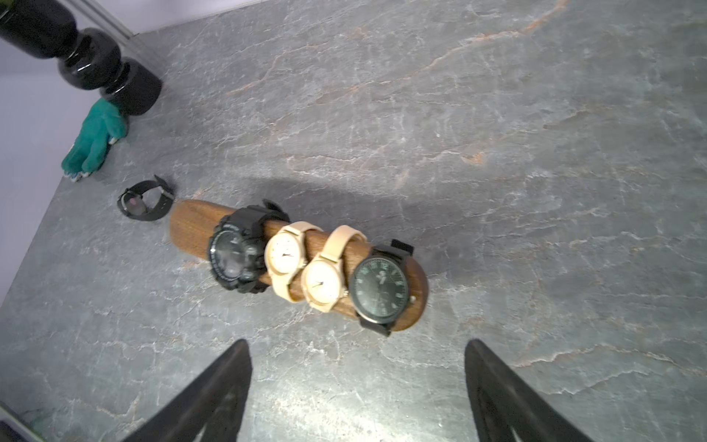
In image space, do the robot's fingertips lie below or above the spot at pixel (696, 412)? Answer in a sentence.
The robot's fingertips appear above the spot at pixel (696, 412) in the 2D image.
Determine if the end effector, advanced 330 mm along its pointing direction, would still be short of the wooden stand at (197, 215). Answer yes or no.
No.
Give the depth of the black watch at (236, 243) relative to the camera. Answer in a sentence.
It's roughly 194 mm from the lens.
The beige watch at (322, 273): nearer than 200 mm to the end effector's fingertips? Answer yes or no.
Yes.
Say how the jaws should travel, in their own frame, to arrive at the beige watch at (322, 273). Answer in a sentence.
It's 24 mm left, 25 mm down and 76 mm forward.
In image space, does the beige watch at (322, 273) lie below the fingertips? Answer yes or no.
No.
